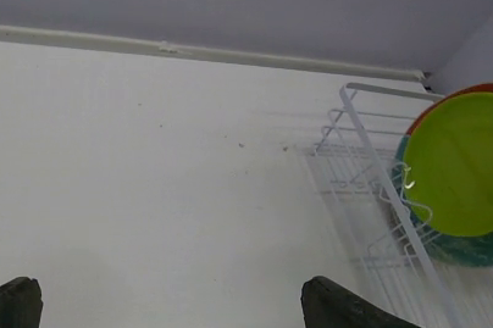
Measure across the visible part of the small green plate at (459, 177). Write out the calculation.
Real size ≈ 14.9 cm
Edges: (464, 235), (474, 93)
Apparent size = √((474 - 464)² + (235 - 93)²) = 142 px
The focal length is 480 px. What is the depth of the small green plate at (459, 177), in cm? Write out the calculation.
Depth = focal length × real size / apparent size = 480 × 14.9 / 142 = 50.4 cm
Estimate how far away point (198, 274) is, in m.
0.484
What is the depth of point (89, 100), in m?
0.551
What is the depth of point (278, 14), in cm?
69.1
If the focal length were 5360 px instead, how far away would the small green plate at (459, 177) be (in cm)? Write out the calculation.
Depth = focal length × real size / apparent size = 5360 × 14.9 / 142 = 562.4 cm
